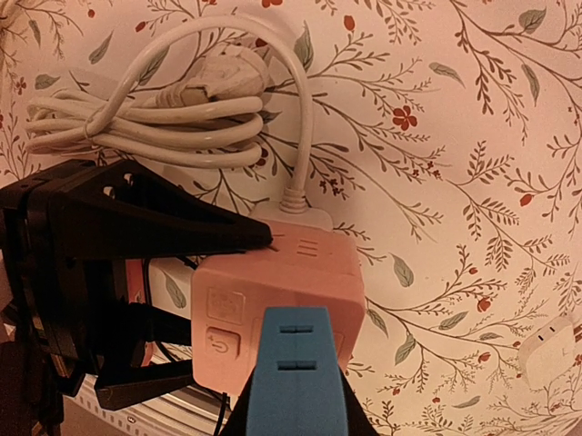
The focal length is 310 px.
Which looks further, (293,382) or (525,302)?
(525,302)

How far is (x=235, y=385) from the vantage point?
0.11 meters

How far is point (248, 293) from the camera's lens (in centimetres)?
9.8

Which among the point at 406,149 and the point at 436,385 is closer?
the point at 406,149

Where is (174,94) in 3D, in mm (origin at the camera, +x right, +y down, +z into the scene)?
(-58, -60, 136)

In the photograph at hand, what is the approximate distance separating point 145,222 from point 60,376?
9.5 centimetres

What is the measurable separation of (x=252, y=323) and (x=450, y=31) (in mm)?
184

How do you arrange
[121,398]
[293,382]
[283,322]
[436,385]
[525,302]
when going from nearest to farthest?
[293,382] → [283,322] → [121,398] → [525,302] → [436,385]

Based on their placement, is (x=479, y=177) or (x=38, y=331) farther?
(x=479, y=177)

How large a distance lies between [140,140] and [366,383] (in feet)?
0.76

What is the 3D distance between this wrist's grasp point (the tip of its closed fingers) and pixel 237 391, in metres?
0.03

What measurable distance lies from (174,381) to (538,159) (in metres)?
0.25

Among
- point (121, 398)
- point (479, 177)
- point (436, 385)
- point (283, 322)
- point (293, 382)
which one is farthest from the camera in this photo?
point (436, 385)

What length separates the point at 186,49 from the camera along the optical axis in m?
0.16

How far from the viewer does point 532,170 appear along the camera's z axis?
0.16m

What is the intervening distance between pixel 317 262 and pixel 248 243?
26 mm

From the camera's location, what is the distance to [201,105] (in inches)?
5.08

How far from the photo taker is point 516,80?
0.15 metres

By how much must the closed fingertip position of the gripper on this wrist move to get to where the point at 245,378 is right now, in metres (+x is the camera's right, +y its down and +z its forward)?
(-0.019, 0.009, 0.013)

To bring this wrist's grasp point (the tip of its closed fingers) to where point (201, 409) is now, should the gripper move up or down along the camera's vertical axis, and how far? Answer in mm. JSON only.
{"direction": "down", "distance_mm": 126}

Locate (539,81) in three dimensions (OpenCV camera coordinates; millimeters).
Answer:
(160, -88, 143)

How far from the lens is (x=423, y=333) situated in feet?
0.65

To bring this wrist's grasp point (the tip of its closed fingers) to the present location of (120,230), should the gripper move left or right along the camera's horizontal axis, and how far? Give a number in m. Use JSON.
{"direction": "left", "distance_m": 0.056}

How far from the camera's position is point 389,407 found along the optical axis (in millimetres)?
223

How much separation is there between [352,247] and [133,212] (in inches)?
3.39

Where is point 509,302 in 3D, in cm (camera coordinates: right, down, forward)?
(16.3, 6.5, 18.8)

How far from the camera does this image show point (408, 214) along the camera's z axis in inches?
6.95
